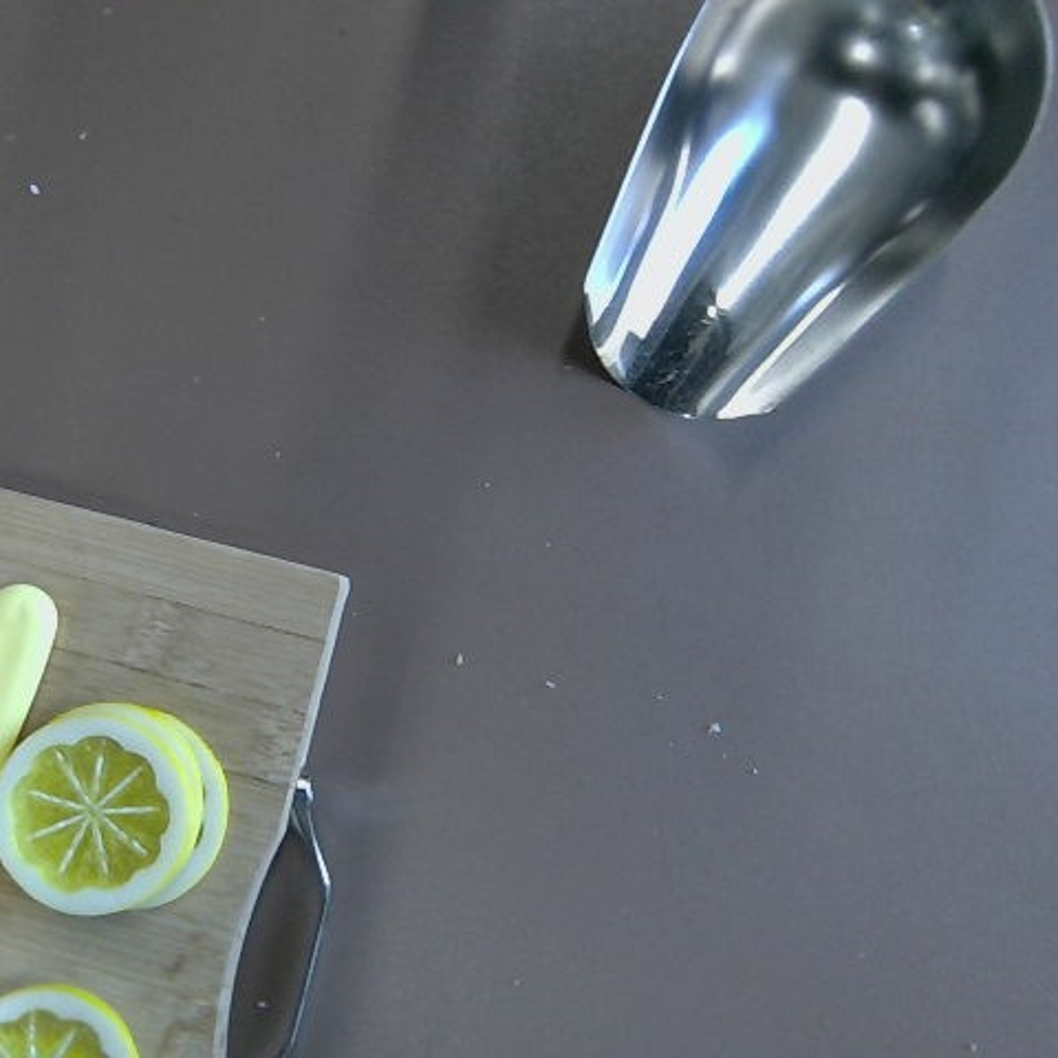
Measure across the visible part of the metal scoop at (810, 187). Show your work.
Physical size ≈ 9.2 cm
Edges: (651, 119), (945, 245)
Size in pixels = √((945 - 651)² + (245 - 119)²) = 320 px
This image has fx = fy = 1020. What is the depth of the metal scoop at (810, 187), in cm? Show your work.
Depth = focal length × physical size / size in pixels = 1020 × 9.2 / 320 = 29.3 cm
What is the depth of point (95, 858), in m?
0.29
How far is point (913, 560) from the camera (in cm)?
31.4
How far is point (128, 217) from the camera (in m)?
0.33
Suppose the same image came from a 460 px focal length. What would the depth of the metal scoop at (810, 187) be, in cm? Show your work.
Depth = focal length × physical size / size in pixels = 460 × 9.2 / 320 = 13.2 cm
